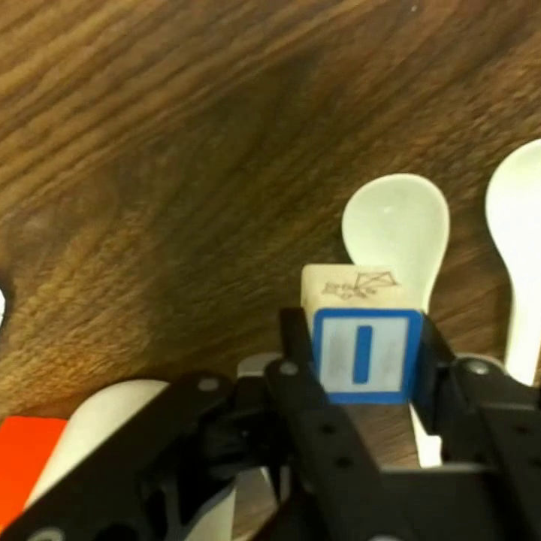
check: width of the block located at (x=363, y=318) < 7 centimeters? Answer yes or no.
yes
